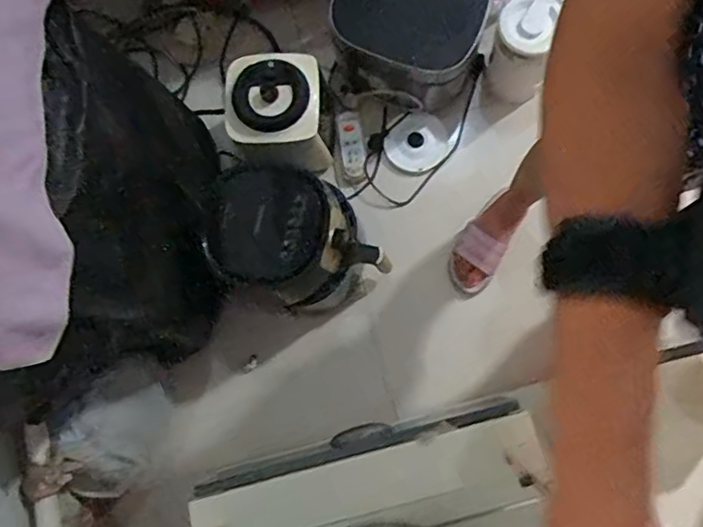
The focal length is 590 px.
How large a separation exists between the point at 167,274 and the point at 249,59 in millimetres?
464

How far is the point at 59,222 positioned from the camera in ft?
2.304

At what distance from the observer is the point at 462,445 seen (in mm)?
874

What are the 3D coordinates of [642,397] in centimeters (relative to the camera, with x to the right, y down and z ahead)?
(12.7, 5.8, 25.4)

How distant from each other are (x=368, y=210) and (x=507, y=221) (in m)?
0.284

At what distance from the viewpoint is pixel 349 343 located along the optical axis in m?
1.193

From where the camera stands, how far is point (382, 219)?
122.3 cm

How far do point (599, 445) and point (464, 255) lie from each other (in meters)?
0.918

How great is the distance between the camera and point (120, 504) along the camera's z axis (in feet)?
3.596

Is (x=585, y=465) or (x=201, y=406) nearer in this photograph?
(x=585, y=465)

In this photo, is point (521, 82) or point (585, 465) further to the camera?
point (521, 82)

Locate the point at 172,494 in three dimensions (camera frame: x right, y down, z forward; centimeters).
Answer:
(-32.6, 42.1, 113.0)

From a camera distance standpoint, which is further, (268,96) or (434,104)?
(434,104)

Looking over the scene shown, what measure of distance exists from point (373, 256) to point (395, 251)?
0.209m

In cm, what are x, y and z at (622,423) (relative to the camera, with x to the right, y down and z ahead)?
(11.7, 6.9, 25.2)

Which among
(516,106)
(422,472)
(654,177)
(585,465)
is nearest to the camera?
(585,465)

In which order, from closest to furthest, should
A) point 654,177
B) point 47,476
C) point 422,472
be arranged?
point 654,177
point 422,472
point 47,476

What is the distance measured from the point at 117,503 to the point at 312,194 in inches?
25.70

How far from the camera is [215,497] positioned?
898mm

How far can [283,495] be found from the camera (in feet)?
2.974

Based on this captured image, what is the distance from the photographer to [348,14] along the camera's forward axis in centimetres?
114.7

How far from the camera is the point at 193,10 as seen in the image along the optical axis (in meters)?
1.206

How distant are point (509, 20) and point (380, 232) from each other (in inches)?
18.86
